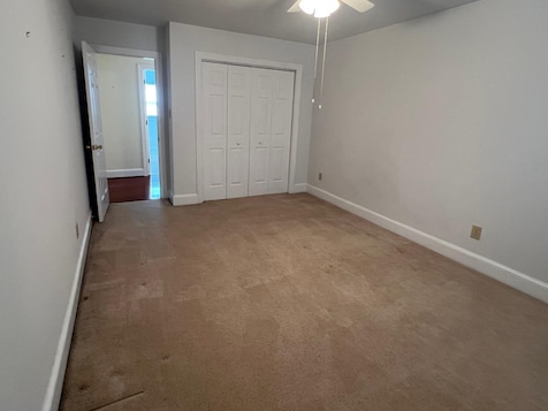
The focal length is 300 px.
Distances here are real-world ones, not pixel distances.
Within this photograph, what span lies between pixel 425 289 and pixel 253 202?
2.61m

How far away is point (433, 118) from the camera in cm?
298

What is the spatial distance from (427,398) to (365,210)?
101 inches

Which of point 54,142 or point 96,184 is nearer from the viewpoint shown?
point 54,142

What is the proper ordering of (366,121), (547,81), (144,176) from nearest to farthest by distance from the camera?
(547,81) → (366,121) → (144,176)

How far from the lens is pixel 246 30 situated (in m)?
3.66

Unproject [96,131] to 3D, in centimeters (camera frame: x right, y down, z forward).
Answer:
(-207, -87, 333)

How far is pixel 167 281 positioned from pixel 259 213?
1792mm

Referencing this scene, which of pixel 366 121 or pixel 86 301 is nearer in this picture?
pixel 86 301

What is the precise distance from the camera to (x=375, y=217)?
3798 mm

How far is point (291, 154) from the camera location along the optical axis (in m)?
4.82

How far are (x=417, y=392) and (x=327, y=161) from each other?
11.0 feet

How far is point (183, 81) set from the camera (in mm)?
3674

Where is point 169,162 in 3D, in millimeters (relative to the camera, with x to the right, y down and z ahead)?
(-1492, -629, 4152)

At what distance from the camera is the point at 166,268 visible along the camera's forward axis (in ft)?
8.44

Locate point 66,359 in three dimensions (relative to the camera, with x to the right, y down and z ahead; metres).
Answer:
(-1.12, 0.82, 1.64)

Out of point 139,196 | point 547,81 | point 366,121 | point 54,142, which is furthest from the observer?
point 139,196

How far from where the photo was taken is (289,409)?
1489mm

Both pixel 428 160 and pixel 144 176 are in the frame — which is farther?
pixel 144 176

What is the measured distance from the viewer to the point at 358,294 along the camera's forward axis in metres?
2.38

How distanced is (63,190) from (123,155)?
3.96 m

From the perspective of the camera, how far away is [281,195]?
4.87 meters

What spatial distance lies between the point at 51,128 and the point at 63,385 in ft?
4.68
